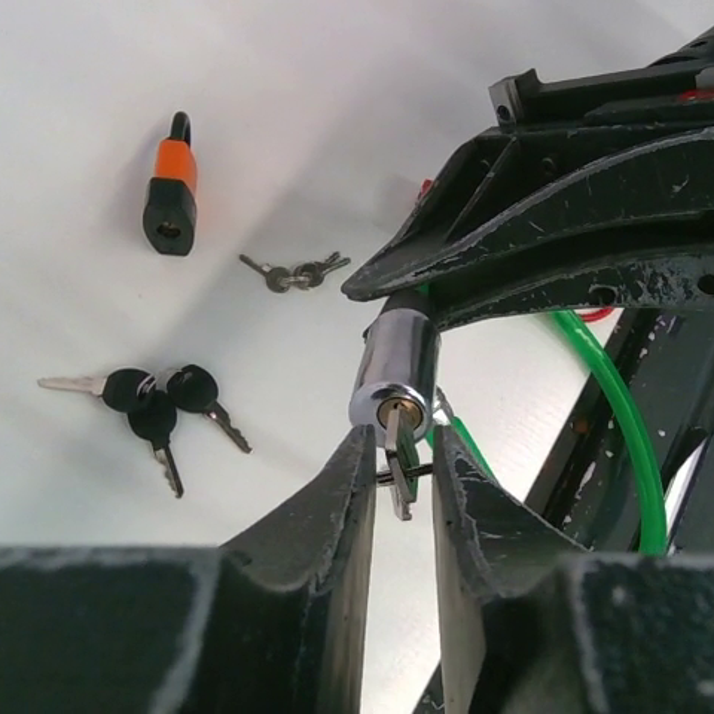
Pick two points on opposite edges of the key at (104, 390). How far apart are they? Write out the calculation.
Real size: about 4.6 cm
Edge pixels: (61, 390), (155, 390)
Size in pixels = 155 - 61 = 94 px
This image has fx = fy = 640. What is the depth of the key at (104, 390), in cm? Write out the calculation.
Depth = focal length * real size / size in pixels = 640 * 4.6 / 94 = 31.3 cm
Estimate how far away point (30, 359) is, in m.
0.309
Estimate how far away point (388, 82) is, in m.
0.410
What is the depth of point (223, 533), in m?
0.309
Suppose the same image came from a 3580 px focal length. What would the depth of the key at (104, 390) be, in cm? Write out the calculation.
Depth = focal length * real size / size in pixels = 3580 * 4.6 / 94 = 175.2 cm
